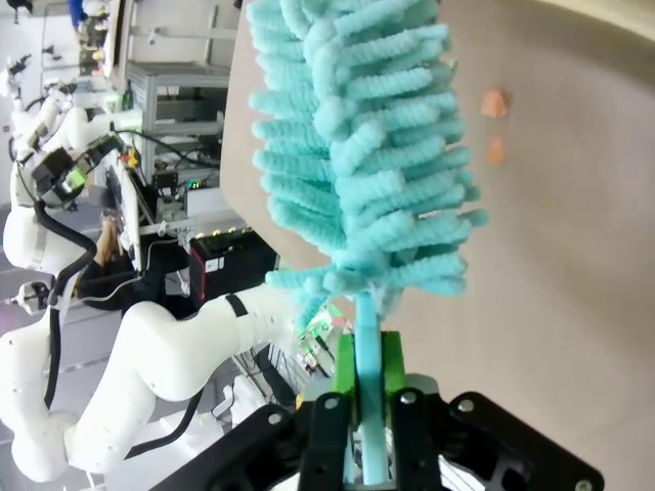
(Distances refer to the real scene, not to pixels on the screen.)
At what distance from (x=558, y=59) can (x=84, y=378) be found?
3.397 meters

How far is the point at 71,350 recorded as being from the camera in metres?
2.711

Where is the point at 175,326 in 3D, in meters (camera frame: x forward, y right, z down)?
(0.560, -0.230, 0.115)

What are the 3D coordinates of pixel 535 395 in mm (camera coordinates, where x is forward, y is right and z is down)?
(291, 204, 132)

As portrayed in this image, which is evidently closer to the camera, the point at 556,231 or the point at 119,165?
the point at 556,231

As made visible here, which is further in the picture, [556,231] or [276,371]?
[276,371]

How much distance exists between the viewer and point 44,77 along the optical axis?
3610 millimetres

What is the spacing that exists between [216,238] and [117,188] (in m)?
0.743

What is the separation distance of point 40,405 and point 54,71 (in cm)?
520.0

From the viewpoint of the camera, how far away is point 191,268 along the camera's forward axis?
6.680ft

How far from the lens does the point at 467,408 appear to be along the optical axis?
96 mm

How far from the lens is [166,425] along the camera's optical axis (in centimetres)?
101.4

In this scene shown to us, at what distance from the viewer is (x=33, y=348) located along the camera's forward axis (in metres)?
0.517

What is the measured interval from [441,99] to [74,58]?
5611mm

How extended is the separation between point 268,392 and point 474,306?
31.04 inches

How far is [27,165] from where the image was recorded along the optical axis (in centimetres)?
46.2

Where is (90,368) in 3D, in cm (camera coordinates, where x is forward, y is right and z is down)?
(265.3, -194.0, 96.6)

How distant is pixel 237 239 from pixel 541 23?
1.981 meters

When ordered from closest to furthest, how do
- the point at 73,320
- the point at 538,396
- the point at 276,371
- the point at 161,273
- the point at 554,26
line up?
the point at 554,26 < the point at 538,396 < the point at 276,371 < the point at 161,273 < the point at 73,320

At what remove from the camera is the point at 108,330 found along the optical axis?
300.6 cm

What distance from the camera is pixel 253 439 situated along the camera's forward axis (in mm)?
92

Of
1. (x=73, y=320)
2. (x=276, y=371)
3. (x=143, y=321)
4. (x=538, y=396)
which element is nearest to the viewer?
(x=538, y=396)

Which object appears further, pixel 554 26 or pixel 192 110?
pixel 192 110
